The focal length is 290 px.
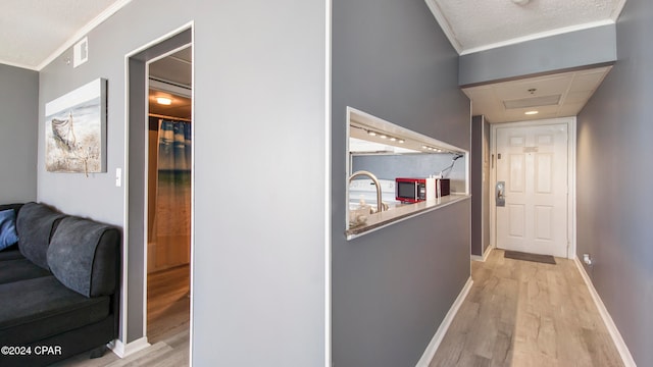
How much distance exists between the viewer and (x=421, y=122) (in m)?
1.92

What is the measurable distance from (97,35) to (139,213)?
55.5 inches

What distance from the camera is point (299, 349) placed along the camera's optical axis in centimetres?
106

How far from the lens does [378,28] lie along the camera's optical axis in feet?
4.35

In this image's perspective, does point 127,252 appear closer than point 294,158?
No

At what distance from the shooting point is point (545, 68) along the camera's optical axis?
2414mm

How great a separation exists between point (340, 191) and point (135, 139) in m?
1.66

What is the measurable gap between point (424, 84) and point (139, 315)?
101 inches

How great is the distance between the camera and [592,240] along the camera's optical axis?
126 inches

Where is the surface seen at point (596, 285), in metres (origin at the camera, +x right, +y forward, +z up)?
(2.80, 2.98, -1.06)

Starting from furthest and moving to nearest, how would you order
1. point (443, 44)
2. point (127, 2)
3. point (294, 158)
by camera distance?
point (443, 44)
point (127, 2)
point (294, 158)

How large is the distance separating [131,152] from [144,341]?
1.36 metres

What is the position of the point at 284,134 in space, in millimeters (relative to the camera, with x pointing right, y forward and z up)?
(-164, 1113, 192)

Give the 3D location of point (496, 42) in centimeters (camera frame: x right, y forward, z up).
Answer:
(152, 257, 127)

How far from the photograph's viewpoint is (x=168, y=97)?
3.10 meters

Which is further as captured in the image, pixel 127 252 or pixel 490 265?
pixel 490 265

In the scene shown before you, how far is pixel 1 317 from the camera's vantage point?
1.58m

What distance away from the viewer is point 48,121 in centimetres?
277

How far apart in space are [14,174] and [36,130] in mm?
507

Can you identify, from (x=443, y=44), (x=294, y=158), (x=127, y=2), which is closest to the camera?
(x=294, y=158)

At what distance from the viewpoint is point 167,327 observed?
2.35 meters

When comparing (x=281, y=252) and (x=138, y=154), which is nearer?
(x=281, y=252)

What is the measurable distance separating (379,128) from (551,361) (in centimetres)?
208
